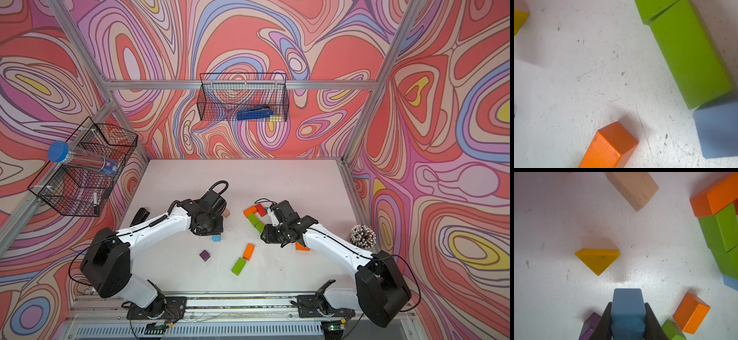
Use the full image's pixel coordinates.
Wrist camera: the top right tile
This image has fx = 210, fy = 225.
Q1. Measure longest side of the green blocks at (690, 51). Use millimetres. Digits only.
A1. 60

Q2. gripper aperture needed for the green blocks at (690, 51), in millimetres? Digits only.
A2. 30

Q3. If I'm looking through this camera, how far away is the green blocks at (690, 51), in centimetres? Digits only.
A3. 13

